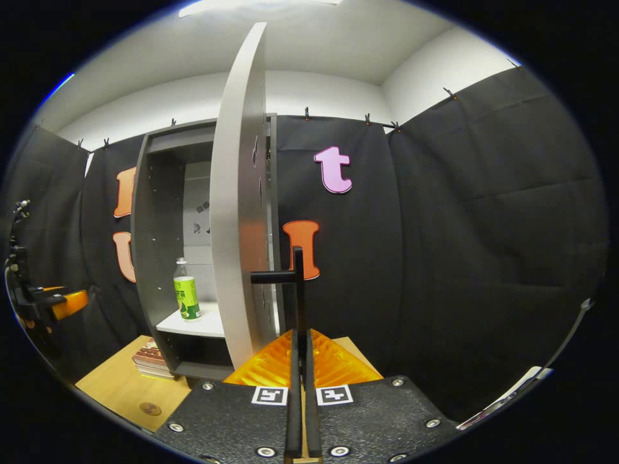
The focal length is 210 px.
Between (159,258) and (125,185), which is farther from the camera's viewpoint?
(125,185)

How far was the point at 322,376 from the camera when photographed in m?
0.073

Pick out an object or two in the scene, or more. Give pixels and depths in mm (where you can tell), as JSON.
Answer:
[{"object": "door handle", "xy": [299, 288]}, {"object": "cabinet", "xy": [153, 258], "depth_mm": 438}, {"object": "books", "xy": [150, 360], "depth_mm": 397}, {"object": "coaster", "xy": [150, 408]}, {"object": "bottle", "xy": [185, 298], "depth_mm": 417}]

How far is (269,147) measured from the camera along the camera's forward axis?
0.464m

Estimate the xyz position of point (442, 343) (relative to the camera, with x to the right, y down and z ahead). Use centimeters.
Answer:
(63.8, 59.0, 69.1)

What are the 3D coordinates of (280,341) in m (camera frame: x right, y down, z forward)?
(-0.018, 0.081, 0.116)

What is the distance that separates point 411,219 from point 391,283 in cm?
40.6

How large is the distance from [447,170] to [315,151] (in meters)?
0.693

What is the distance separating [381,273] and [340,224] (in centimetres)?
36.9

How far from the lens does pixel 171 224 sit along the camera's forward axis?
551 millimetres

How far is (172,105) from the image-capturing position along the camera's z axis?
0.975 m

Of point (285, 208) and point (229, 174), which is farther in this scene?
point (285, 208)

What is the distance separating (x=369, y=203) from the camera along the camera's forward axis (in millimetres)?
1064

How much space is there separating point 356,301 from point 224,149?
1.059 metres

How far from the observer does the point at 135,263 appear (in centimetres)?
36.4

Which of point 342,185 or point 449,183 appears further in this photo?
point 342,185

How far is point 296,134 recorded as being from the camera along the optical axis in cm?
105.0

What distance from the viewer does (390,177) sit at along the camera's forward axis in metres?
1.098
